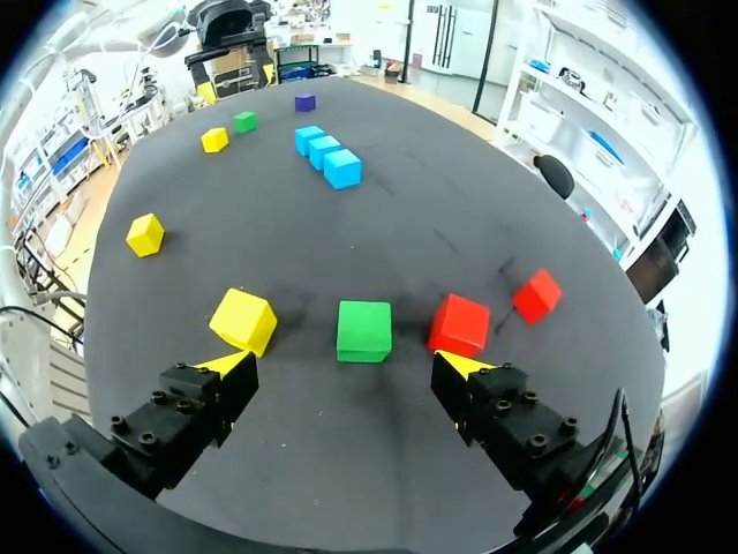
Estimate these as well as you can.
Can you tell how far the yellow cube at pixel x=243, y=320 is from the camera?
0.129 metres
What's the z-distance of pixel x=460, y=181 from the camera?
0.271 metres
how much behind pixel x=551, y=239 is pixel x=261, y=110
0.190 metres
